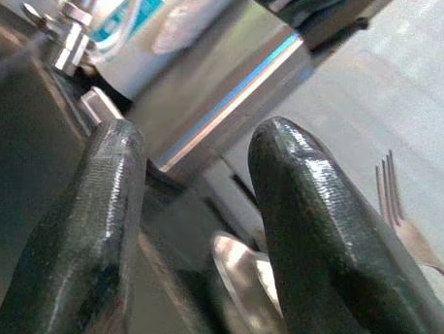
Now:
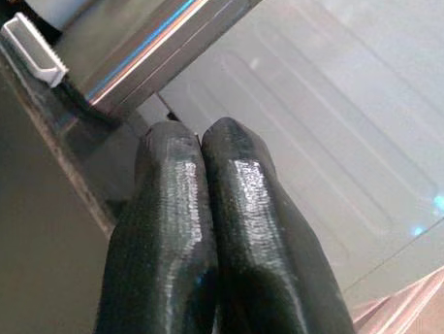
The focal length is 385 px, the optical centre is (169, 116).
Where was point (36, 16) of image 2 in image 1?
[110, 89]
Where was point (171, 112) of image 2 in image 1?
[235, 174]
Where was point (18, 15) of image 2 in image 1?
[95, 89]
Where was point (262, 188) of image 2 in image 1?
on the gripper
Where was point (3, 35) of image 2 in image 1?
[80, 107]
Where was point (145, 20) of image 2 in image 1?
[213, 90]
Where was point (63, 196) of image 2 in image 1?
[140, 267]
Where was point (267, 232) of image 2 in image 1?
on the gripper
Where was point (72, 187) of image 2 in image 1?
[148, 259]
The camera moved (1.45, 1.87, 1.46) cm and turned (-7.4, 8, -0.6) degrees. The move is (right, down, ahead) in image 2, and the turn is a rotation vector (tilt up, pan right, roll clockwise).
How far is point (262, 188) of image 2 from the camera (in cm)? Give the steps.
Match in image 1: it moves with the camera, so can't triangulate
Depth ≈ 6.5 cm
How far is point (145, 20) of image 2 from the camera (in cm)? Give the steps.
Match in image 1: (213, 90)
Lens distortion: small
Without the rotation = (213, 90) rotated by (7.4, -8, 0.6) degrees = (160, 40)
Shift in y = 40 − 20 = 20 px
Pixels from centre = 40 − 116 = -76 px
Depth = (focal length × move down − pixels from centre × move ahead) / shift = (385 × 1.87 − (-76) × 1.46) / 20 = (719.95 − (-110.96)) / 20 = 830.91 / 20 = 41.5 cm
